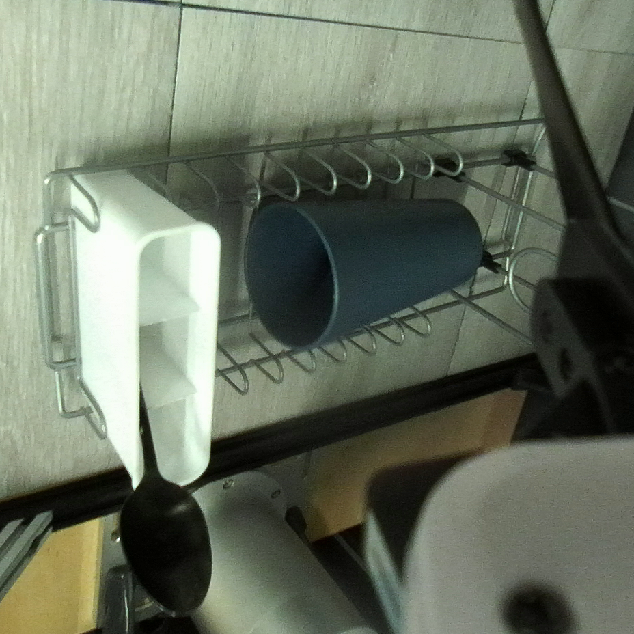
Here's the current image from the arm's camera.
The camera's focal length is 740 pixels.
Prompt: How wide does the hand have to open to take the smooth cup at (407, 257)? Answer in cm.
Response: Approximately 7.8cm

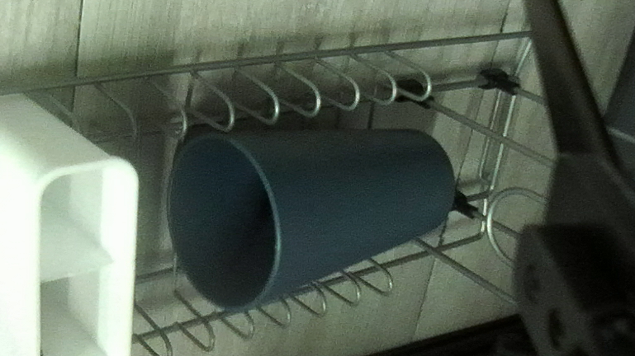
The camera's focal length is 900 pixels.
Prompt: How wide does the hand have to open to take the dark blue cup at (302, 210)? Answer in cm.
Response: Approximately 7.9cm

